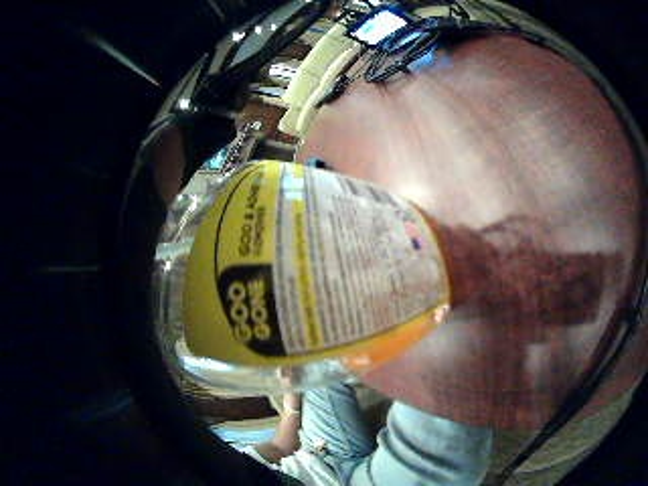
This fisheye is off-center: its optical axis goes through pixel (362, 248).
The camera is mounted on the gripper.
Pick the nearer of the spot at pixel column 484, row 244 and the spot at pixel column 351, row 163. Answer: The spot at pixel column 484, row 244.
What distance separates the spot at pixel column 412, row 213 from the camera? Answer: 8.9 cm.
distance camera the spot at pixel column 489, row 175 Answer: 6.3 cm.
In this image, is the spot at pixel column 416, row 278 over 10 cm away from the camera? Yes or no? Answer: No.
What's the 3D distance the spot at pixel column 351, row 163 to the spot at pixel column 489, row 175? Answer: 16.2 cm.
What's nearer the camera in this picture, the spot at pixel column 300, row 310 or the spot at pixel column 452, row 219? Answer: The spot at pixel column 300, row 310.
